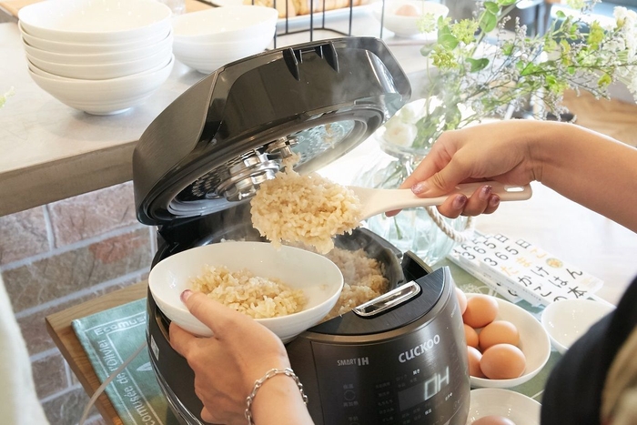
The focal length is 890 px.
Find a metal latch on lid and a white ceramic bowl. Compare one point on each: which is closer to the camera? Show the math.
Metal latch on lid: at (389, 299), depth: about 74.9 cm
White ceramic bowl: at (261, 266), depth: about 83.5 cm
Comparison: 74.9 < 83.5
Closer: metal latch on lid
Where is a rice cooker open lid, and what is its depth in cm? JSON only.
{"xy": [264, 125], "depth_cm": 68.4}
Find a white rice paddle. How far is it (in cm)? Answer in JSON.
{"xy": [411, 201], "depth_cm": 81.2}
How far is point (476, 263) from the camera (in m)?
1.073
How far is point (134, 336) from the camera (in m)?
0.974
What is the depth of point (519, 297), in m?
1.027
